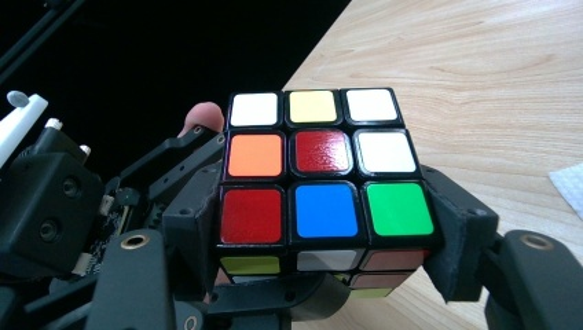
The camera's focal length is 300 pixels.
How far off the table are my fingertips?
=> approximately 12.2 cm
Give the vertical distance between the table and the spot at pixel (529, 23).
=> approximately 0.0 cm
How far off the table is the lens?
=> approximately 18.9 cm
